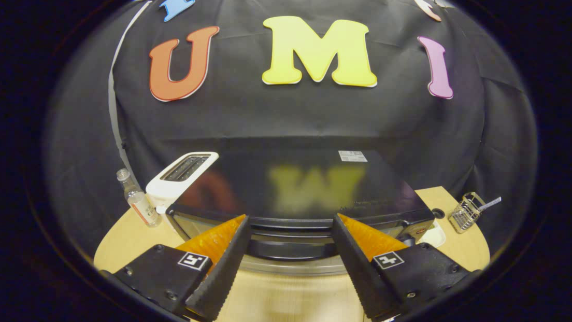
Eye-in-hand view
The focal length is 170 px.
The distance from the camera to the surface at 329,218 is fifteen centimetres.
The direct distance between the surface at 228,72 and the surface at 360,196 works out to fifty centimetres.
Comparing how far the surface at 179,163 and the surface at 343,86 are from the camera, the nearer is the surface at 179,163.
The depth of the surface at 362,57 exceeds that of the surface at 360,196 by nineteen centimetres.
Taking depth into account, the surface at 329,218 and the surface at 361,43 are fifty-six centimetres apart.
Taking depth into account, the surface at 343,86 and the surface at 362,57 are fourteen centimetres apart.
